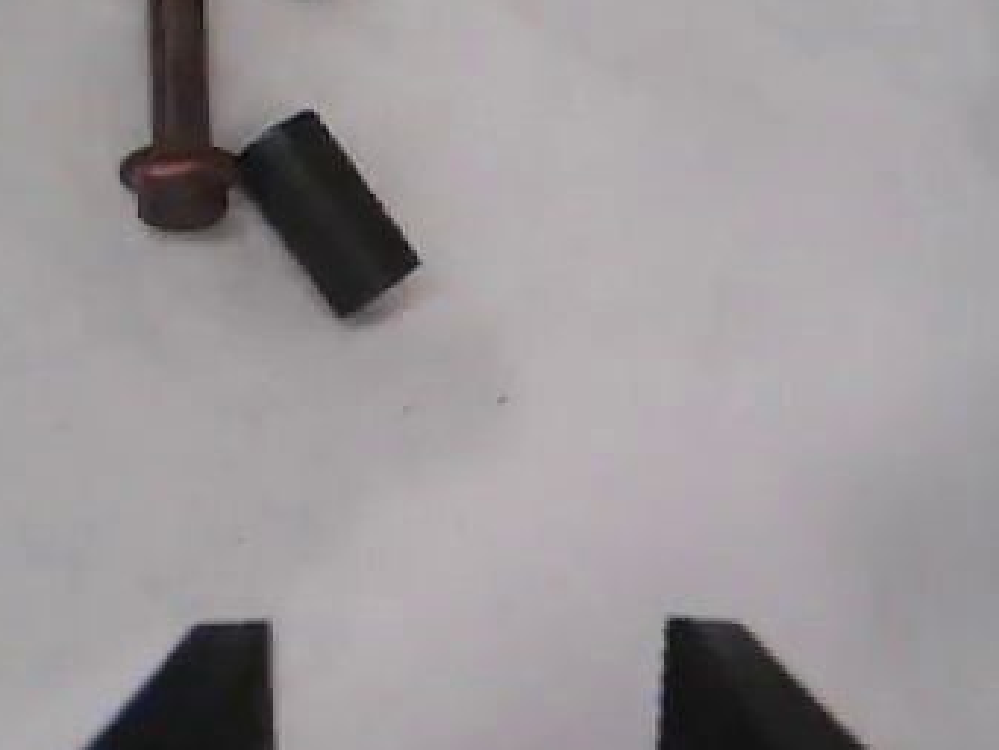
If a bug swapped left and right in a detector, which object would it wrongly call the left one, the sleeve @ (327, 213) or the bolt @ (177, 25)?
a. the sleeve b. the bolt
Answer: a. the sleeve
Picture this frame reflected across its horizontal center line. On which side of the sleeve @ (327, 213), left or right, does the bolt @ (177, 25) land?
a. right b. left
Answer: b. left
